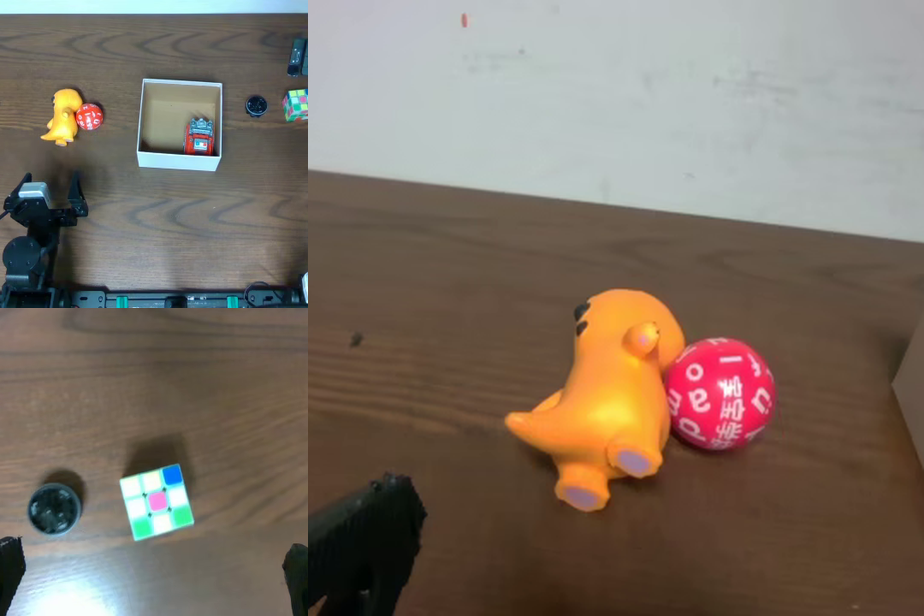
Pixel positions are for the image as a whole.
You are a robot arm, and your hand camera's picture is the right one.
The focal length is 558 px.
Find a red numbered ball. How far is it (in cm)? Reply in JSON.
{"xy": [718, 393], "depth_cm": 29.1}
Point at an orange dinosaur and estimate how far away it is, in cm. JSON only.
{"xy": [604, 396], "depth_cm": 26.1}
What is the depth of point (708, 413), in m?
0.292
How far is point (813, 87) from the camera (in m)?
0.539
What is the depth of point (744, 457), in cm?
32.5
